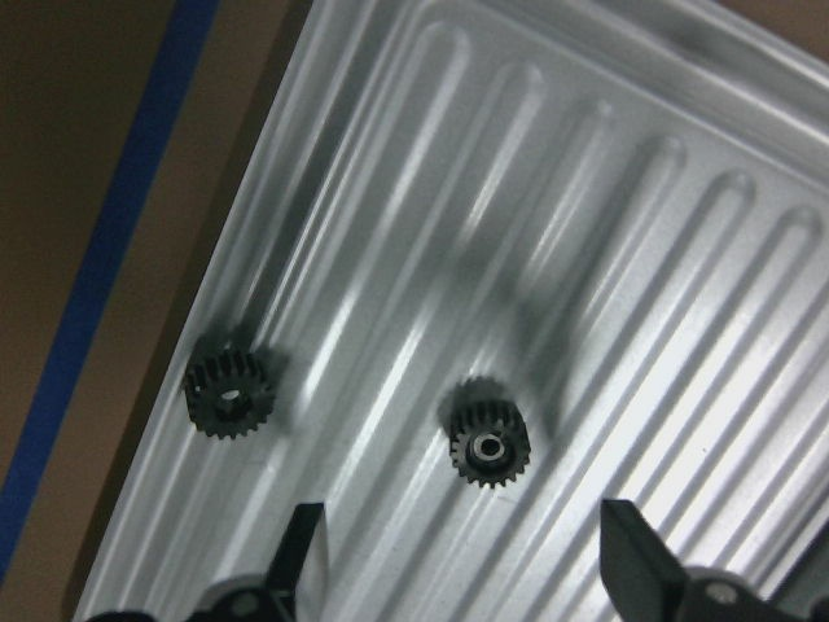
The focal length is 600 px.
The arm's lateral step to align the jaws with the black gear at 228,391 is 6 cm left.
